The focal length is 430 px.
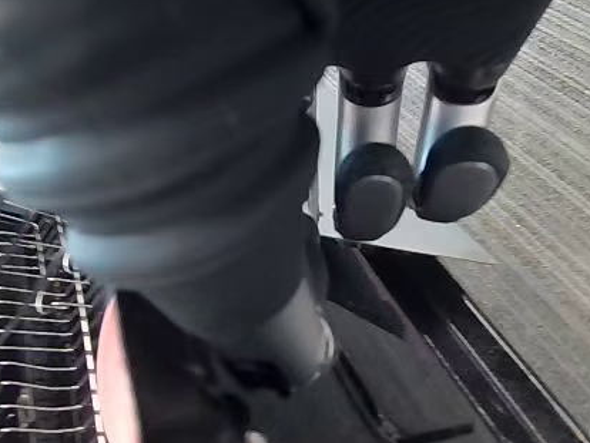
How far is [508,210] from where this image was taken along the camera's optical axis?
2.086 feet

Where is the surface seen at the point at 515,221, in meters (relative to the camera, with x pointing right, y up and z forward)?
(0.312, 0.000, 0.627)

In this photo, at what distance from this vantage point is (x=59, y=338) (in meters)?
0.434

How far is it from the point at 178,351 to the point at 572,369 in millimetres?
611

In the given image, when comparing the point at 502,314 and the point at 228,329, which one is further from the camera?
the point at 502,314

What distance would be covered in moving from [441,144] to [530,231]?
57.2cm

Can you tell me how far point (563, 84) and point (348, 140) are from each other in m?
0.646

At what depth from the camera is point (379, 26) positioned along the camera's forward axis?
0.072 metres

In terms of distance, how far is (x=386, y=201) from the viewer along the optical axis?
0.114 metres

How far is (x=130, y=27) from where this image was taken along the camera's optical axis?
51 mm

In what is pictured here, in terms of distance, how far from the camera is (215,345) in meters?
0.097

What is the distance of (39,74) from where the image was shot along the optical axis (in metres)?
0.053

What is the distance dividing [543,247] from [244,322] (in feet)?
2.022

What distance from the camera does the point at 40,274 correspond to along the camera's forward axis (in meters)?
0.478

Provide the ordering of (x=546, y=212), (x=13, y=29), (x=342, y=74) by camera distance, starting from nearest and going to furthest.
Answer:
(x=13, y=29), (x=342, y=74), (x=546, y=212)

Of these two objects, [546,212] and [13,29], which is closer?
[13,29]

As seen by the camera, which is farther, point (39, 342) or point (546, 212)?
point (546, 212)

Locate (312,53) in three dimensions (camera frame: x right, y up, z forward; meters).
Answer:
(0.003, 0.025, 0.066)

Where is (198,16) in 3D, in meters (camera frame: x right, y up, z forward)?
(-0.012, 0.025, 0.053)

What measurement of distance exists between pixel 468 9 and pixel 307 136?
0.032 m

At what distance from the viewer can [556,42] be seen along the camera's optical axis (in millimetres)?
634

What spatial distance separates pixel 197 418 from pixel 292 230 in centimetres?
4.4

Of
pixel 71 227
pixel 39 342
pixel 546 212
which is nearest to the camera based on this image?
pixel 71 227
